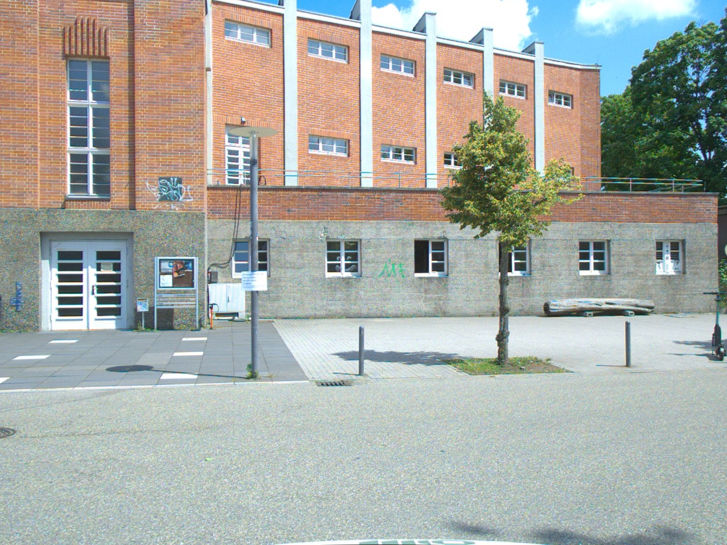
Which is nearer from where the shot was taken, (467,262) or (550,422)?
(550,422)

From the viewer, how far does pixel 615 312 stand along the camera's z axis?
25467mm

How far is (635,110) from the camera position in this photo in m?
47.0

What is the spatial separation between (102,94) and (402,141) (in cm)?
1236

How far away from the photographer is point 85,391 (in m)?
10.8

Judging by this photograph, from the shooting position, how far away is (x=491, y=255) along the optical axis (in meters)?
24.8

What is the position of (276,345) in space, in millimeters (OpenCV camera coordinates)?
(-1921, 1547, 16376)

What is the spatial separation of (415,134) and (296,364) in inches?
698

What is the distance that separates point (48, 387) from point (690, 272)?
22373 millimetres

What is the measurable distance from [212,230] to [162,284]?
3.91 metres

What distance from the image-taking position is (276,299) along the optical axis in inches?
922

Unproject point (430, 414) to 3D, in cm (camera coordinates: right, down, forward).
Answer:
(77, 155, 838)

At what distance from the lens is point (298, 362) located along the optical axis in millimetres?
13762

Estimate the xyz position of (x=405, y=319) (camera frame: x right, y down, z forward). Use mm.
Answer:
(1338, 1406, 23260)

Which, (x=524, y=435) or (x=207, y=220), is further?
(x=207, y=220)

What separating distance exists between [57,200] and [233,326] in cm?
564

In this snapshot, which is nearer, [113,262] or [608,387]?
[608,387]

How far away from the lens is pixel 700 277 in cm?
2619

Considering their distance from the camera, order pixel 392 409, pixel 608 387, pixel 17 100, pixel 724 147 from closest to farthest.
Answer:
pixel 392 409
pixel 608 387
pixel 17 100
pixel 724 147

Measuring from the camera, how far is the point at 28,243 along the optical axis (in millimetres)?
19323

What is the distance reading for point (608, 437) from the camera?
23.1 feet

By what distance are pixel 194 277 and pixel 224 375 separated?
774 cm

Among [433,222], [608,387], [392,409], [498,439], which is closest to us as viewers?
[498,439]
